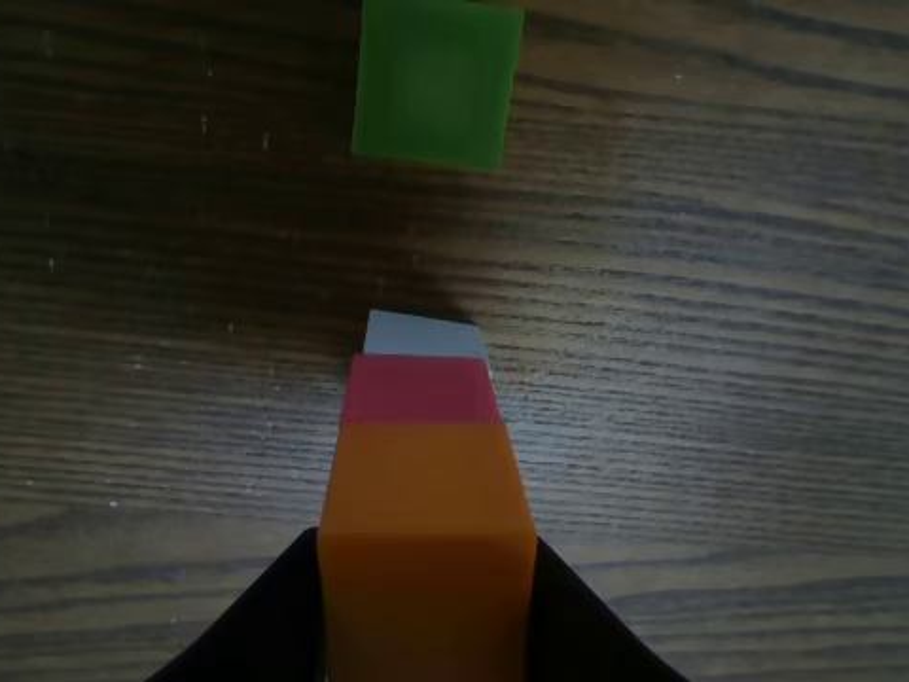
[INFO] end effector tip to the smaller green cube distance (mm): 84
